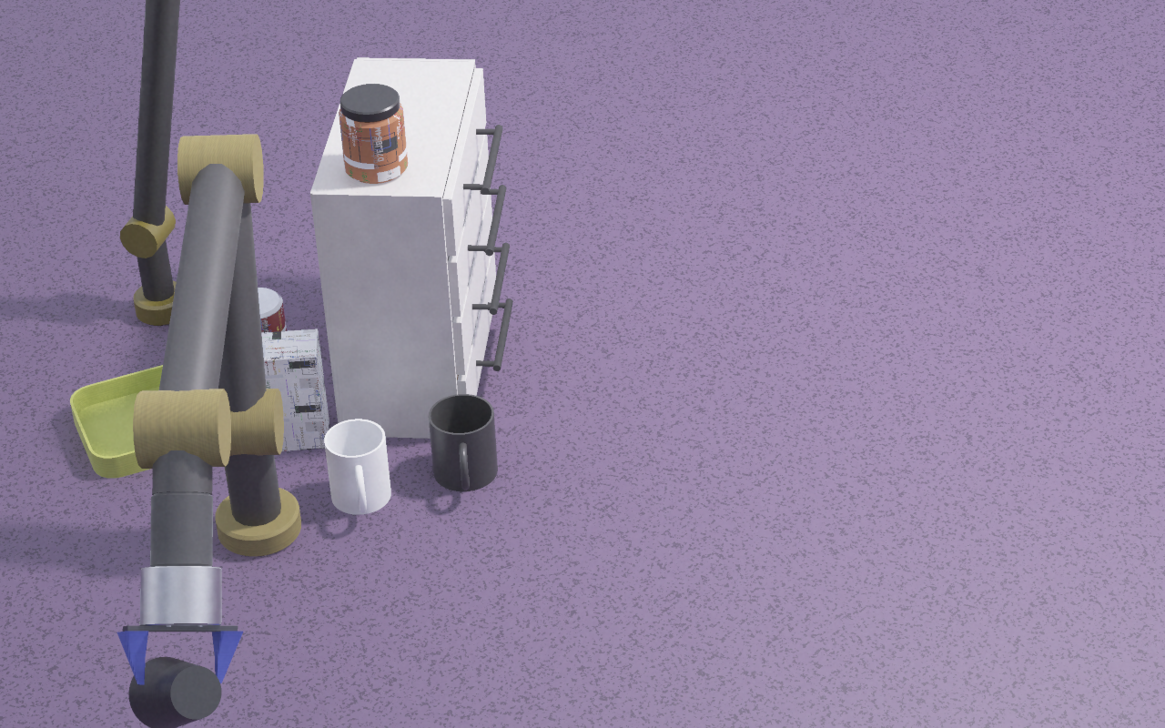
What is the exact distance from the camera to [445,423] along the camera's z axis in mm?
2977

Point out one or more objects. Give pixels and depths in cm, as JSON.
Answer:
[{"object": "jar", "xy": [372, 133], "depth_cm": 278.1}]

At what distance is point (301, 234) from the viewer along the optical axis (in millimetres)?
3452

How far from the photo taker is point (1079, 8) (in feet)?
12.976

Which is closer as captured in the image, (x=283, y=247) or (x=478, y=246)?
(x=478, y=246)

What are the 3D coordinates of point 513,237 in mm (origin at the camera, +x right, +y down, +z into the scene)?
(-105, -195, 3429)

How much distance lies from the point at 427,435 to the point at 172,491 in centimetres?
73.2

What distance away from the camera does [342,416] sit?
3032mm

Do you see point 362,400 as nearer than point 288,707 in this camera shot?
No

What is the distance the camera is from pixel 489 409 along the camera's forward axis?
2946 millimetres

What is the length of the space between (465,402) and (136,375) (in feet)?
1.623

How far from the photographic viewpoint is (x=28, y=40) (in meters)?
3.973

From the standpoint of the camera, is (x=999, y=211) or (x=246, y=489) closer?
(x=246, y=489)

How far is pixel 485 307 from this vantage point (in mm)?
3026

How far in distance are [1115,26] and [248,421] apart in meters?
1.884

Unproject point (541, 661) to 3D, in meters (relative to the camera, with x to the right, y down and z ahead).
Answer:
(-0.050, 0.358, 2.695)

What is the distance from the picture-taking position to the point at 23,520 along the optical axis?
2.930 metres

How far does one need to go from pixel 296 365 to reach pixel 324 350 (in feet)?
0.875
